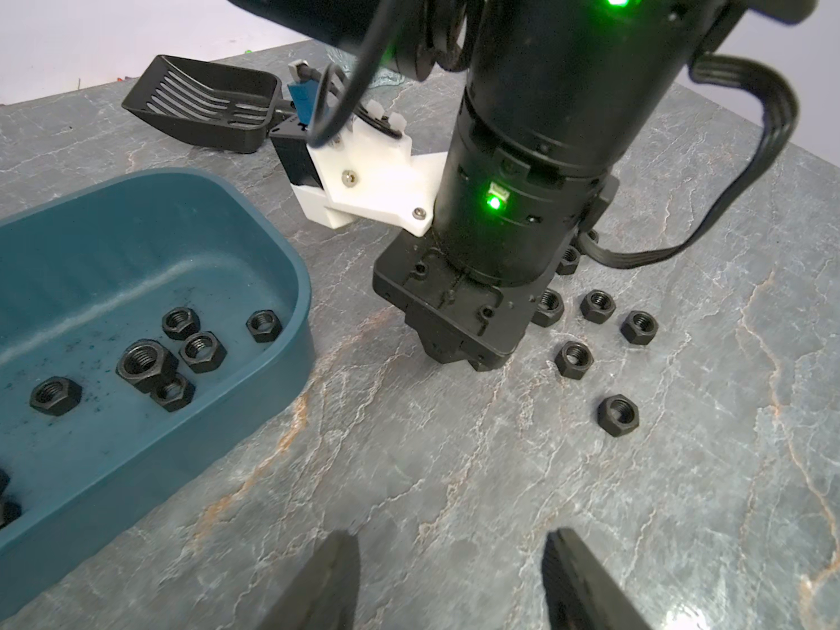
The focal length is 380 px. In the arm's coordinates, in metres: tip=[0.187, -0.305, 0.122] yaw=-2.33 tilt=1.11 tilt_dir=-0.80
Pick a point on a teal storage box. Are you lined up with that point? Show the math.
Teal storage box: at (29, 302)
Going straight down, the gripper lands at: (425, 588)
Error right in the picture ~ -0.236 m
Error up in the picture ~ 0.128 m
Picture right, in the arm's axes = (cos(yaw), sin(yaw)) = (cos(-2.33), sin(-2.33)) = (-0.688, -0.725)
Picture up, in the arm's axes = (-sin(yaw), cos(yaw)) = (0.725, -0.688)
Move = error right * picture right + error up * picture up = -0.236 * (-0.688, -0.725) + 0.128 * (0.725, -0.688) = (0.255, 0.083) m
Goal = tip + move = (0.187, -0.305) + (0.255, 0.083) = (0.442, -0.222) m
Length of the move = sqrt(0.255**2 + 0.083**2) = 0.268 m
Lined up (within 0.02 m)? 0.268 >= 0.02, so no
